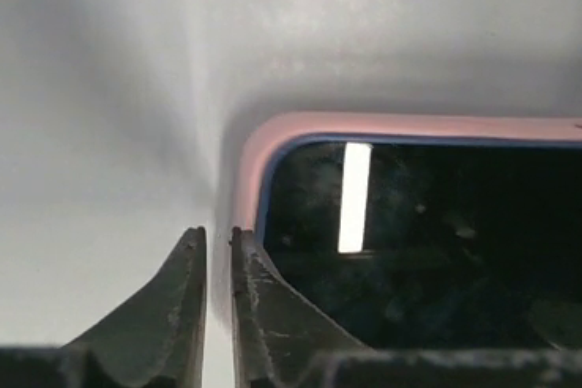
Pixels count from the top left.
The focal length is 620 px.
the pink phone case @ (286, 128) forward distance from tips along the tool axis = 1.8 cm
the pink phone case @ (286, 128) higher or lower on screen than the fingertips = higher
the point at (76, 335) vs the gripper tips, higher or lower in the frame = lower
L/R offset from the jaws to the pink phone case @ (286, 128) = 1.7 cm right
